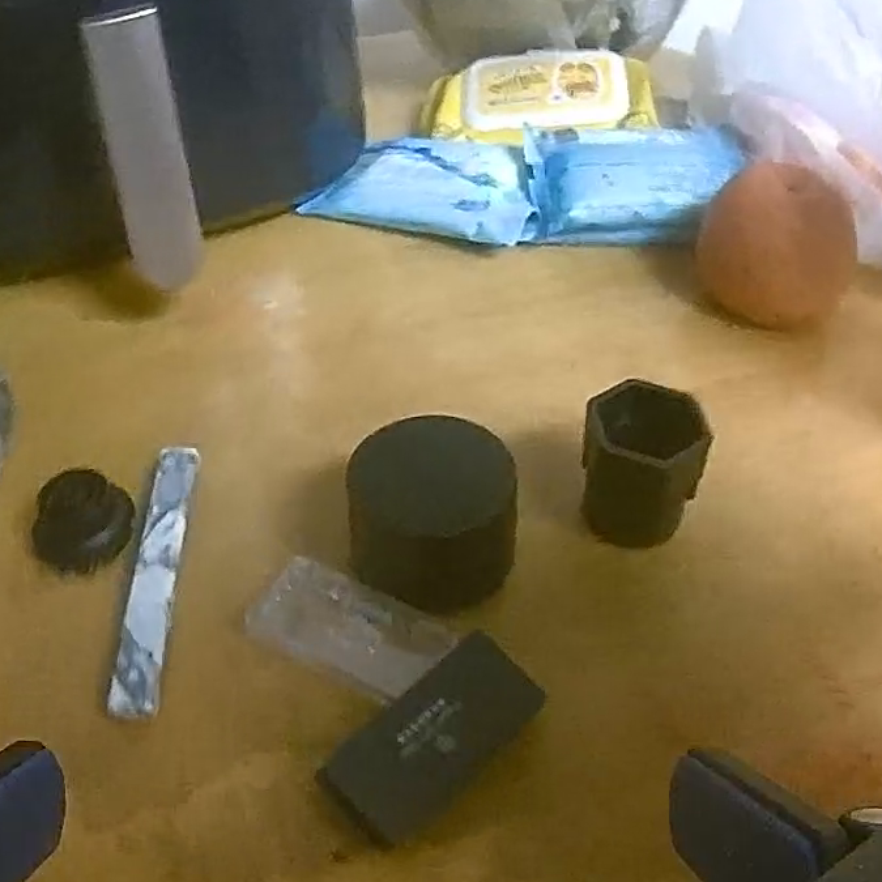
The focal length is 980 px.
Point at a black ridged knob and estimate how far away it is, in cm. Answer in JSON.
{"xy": [82, 518], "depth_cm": 35.0}
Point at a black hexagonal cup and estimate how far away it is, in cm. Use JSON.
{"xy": [647, 464], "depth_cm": 31.2}
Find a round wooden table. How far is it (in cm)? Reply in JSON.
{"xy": [246, 343], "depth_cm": 44.2}
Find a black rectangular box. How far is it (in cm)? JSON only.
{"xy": [431, 737], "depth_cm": 28.2}
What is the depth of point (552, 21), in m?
0.519
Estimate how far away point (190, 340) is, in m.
0.446
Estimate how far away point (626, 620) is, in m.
0.328
